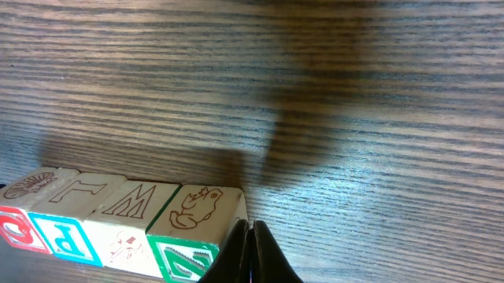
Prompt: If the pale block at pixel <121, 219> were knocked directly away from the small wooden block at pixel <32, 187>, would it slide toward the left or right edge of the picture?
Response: Right

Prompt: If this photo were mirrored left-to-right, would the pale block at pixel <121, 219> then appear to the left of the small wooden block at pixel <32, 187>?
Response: Yes

